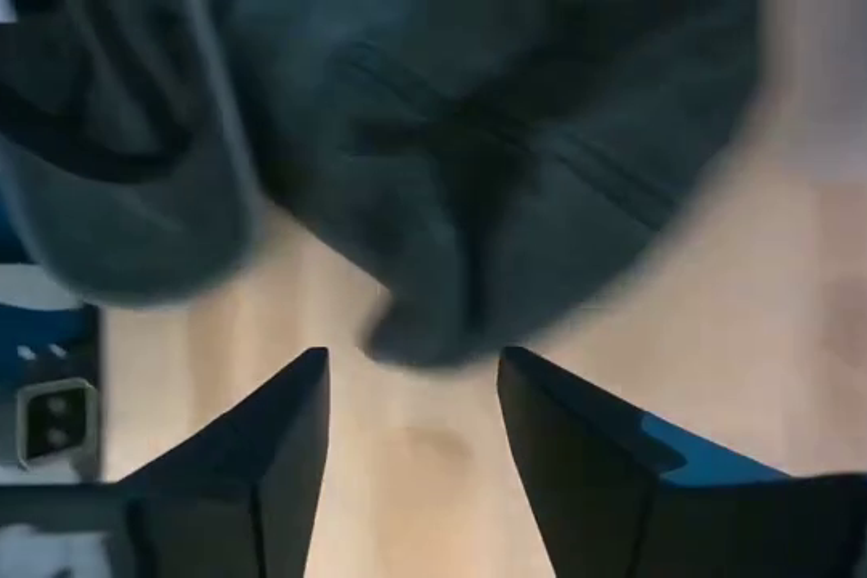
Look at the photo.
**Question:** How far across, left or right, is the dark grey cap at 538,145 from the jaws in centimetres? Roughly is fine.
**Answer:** 6 centimeters right

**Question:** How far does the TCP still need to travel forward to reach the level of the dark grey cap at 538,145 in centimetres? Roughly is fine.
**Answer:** Roughly 14 centimeters

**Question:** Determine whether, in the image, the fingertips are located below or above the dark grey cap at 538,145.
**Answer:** Below

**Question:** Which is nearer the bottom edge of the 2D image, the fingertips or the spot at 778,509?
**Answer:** The spot at 778,509

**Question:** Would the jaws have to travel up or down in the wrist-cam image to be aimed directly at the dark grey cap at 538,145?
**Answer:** Up

